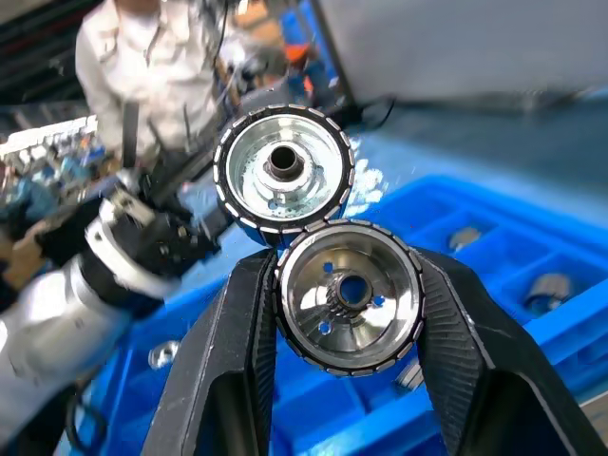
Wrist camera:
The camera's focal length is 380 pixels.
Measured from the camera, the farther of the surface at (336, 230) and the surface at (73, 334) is the surface at (73, 334).
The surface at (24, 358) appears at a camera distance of 8.5 inches.
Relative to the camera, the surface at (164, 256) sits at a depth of 8.3 inches.
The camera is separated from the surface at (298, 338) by 3.2 inches.
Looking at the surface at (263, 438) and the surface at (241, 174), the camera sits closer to the surface at (263, 438).
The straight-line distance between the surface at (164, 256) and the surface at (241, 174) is 5.1 inches.
